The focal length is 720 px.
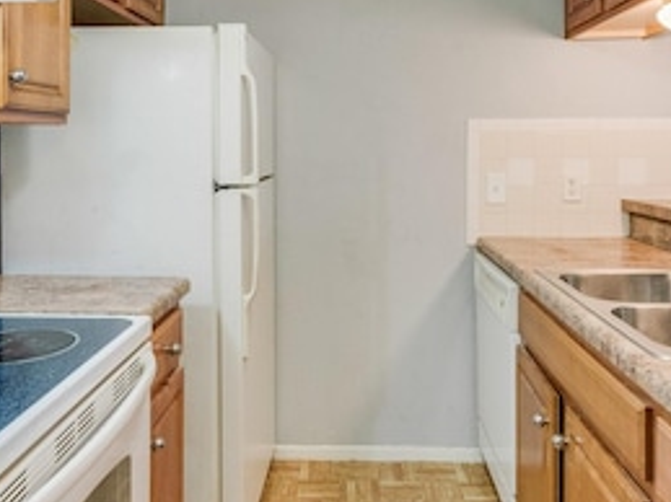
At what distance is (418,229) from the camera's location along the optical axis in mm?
2828

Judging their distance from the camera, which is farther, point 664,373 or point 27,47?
point 27,47

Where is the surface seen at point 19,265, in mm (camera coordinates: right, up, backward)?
(-903, -29, -2075)

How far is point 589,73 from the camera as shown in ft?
8.92

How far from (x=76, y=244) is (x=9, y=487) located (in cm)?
118

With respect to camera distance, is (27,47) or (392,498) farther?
(392,498)

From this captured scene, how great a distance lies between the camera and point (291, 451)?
2949mm

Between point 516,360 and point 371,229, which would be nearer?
point 516,360

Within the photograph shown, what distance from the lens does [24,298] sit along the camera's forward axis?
1747 millimetres

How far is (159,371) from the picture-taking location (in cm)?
180

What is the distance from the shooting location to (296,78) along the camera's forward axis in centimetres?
275

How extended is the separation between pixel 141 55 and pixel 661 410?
5.10 feet

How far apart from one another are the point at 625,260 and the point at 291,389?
1.36 meters

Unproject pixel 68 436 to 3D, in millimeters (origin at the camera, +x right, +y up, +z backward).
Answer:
(-414, -279, -1157)

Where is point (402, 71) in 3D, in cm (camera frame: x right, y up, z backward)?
(26, 71, -274)

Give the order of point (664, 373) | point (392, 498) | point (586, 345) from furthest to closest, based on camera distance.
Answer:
point (392, 498) → point (586, 345) → point (664, 373)

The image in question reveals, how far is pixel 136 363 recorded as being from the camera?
58.4 inches

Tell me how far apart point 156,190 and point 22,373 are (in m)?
0.89

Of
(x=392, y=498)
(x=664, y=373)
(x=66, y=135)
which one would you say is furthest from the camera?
(x=392, y=498)

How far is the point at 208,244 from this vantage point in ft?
6.69

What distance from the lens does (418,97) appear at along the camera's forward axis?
108 inches

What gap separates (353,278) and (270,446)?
2.28 ft

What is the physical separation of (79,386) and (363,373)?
181 cm
